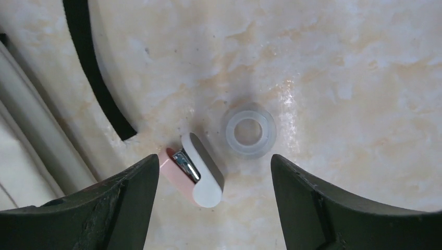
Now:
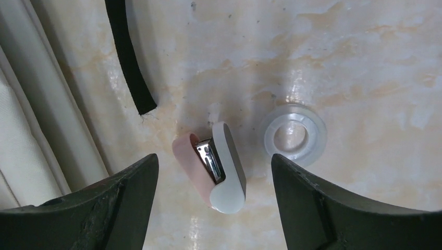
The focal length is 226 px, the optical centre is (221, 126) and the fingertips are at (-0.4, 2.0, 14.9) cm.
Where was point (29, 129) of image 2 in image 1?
[39, 172]
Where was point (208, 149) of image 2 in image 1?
[182, 157]
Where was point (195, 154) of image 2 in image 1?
[174, 164]
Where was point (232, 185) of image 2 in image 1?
[208, 181]
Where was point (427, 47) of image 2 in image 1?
[328, 37]
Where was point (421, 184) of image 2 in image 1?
[368, 144]
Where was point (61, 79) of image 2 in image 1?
[58, 129]
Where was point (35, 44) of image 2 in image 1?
[35, 106]
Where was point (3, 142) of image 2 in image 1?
[19, 185]
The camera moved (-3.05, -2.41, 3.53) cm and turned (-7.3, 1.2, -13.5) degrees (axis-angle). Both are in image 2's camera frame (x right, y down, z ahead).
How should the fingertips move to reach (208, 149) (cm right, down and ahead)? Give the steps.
Match in image 1: (182, 157)
Lens distortion: small
Without the rotation = (182, 157) rotated by (7.3, -1.2, 13.5) degrees = (175, 118)
Disparity in x = 175 − 208 = -33 px
Pixels from centre = 175 − 221 = -46 px
Depth = (focal length × move right − pixels from centre × move ahead) ÷ disparity = (226 × (-3.05) − (-46) × 3.53) ÷ (-33) = (-689.3 − (-162.38)) ÷ (-33) = -526.92 ÷ (-33) = 16.0 cm
Right of the camera = (x − centre x) × depth ÷ focal length = (208 − 221) × 16.0 ÷ 226 = -0.9 cm
Down from the camera = (y − centre y) × depth ÷ focal length = (149 − 126) × 16.0 ÷ 226 = 1.6 cm
Offset = (right, down, depth) − fingertips = (-0.9, 1.6, 16.0) − (-0.4, 2.0, 14.9) = (-0.5, -0.4, 1.1) cm
Between the fingers? maybe
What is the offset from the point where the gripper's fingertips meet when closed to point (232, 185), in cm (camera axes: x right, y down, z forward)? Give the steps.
Match in image 1: (208, 181)
Lens distortion: small
Without the rotation = (208, 181) rotated by (7.3, -1.2, 13.5) degrees = (195, 147)
Disparity in y = 147 − 185 = -38 px
Pixels from centre = 147 − 126 = 21 px
Depth = (focal length × move down − pixels from centre × move ahead) ÷ disparity = (226 × (-2.41) − 21 × 3.53) ÷ (-38) = (-544.66 − 74.13) ÷ (-38) = -618.79 ÷ (-38) = 16.3 cm
Right of the camera = (x − centre x) × depth ÷ focal length = (232 − 221) × 16.3 ÷ 226 = 0.8 cm
Down from the camera = (y − centre y) × depth ÷ focal length = (185 − 126) × 16.3 ÷ 226 = 4.3 cm
Offset = (right, down, depth) − fingertips = (0.8, 4.3, 16.3) − (-0.4, 2.0, 14.9) = (1.2, 2.3, 1.4) cm
Between the fingers? no
